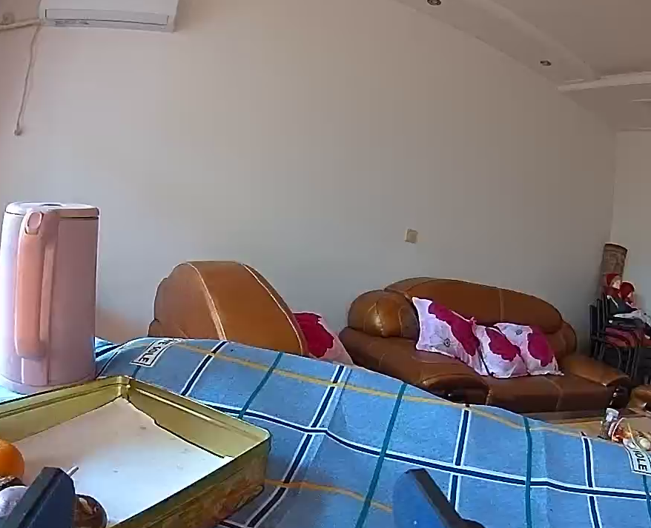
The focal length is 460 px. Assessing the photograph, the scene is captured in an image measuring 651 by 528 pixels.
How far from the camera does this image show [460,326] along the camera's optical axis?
8.508 feet

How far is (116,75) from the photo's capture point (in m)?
2.299

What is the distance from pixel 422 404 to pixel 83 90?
2570 millimetres

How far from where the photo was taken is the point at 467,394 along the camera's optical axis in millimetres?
2221

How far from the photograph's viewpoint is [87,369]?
511 millimetres

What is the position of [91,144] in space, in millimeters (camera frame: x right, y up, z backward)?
(-1277, 737, -2292)

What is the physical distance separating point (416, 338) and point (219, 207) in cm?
137.1

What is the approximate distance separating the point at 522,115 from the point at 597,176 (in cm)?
120.7

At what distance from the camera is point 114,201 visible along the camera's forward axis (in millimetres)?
2380

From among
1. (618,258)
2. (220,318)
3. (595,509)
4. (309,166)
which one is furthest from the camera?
(618,258)

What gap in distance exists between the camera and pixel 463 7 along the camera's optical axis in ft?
9.427

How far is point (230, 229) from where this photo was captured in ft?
8.728

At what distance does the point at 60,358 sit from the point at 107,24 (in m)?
2.511

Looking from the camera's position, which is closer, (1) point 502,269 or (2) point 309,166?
(2) point 309,166

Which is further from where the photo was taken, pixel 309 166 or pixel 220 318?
pixel 309 166

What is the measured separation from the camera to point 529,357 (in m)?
2.734

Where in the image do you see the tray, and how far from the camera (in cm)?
(227, 477), 29.7 cm

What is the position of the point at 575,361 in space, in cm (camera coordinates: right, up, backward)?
(196.1, -63.8, -309.1)
